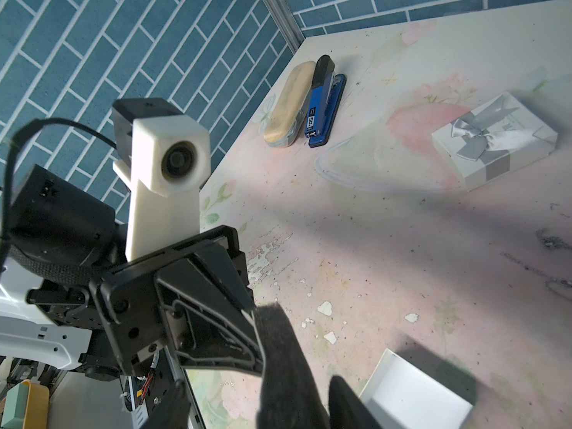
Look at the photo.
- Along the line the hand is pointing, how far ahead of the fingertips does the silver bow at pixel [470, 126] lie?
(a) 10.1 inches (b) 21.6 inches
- (a)
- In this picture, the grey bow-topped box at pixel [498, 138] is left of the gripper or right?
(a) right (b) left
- (a)
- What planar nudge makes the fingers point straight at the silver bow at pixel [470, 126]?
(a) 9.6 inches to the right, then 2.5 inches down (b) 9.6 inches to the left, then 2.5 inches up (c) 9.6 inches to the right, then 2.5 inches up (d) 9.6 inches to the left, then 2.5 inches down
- (c)
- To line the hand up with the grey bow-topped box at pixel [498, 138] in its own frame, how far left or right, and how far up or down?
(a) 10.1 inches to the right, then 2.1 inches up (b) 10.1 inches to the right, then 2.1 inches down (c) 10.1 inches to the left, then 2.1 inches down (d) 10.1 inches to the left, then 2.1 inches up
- (a)
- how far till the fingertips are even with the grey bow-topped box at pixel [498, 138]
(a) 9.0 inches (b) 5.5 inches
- (a)
